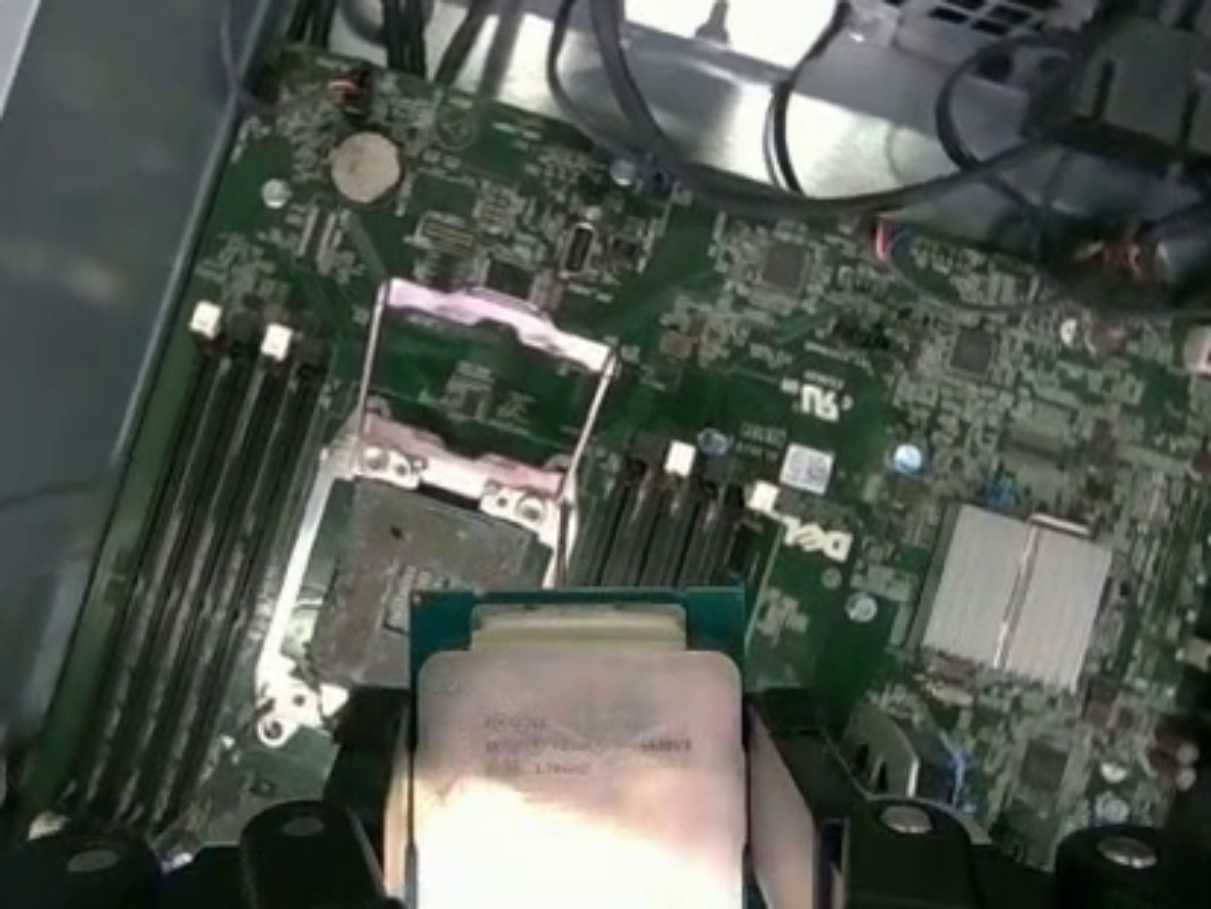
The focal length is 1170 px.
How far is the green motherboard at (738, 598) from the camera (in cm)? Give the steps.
Actual size ≈ 30.1 cm
Opposite edges: (140, 416), (1159, 726)
Apparent size = √((1159 - 140)² + (726 - 416)²) = 1065 px
Depth = focal length × actual size / apparent size = 1170 × 30.1 / 1065 = 33.1 cm
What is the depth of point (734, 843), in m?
0.15
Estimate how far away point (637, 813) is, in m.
0.15
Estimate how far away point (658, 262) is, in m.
0.33
